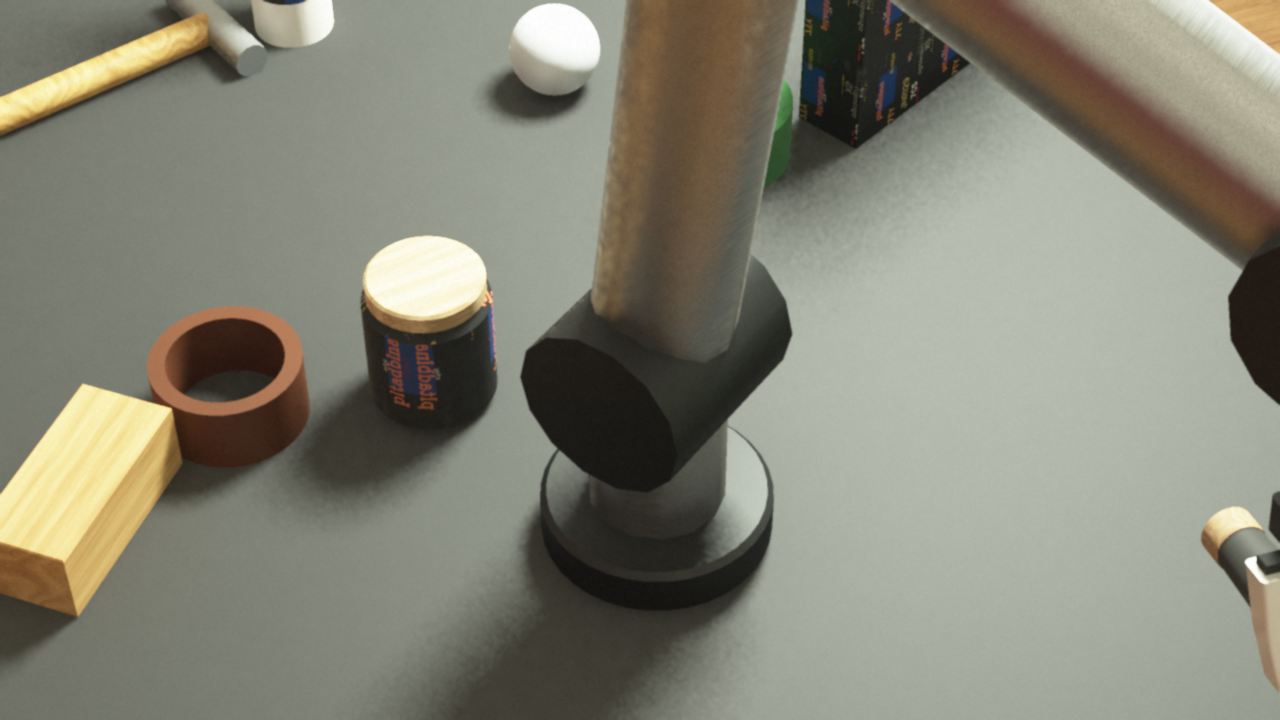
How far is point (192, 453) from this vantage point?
4.998 feet

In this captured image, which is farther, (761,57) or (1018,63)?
(761,57)

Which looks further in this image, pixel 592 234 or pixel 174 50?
pixel 174 50

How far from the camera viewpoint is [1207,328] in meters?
1.614

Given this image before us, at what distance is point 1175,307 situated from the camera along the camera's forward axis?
162.9 cm

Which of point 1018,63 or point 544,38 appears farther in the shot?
point 544,38

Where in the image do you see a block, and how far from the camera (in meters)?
(83,497), 1.440 meters

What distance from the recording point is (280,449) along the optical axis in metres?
1.535

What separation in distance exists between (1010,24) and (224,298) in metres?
0.747

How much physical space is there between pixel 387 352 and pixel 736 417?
0.756ft

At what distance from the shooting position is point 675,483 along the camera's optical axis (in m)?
1.406

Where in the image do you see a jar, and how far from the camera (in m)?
[429,333], 1.488 m

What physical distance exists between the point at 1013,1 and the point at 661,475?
409 millimetres

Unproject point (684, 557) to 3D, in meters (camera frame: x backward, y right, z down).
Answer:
(-1.428, 0.026, 0.117)

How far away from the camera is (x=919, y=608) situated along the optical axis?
4.740ft

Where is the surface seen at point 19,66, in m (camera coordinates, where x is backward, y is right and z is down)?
(-1.817, -0.468, -0.222)

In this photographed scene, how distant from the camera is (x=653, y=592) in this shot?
4.681ft

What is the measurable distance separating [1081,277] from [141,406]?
63.7 cm

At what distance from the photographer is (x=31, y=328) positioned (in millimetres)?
1617
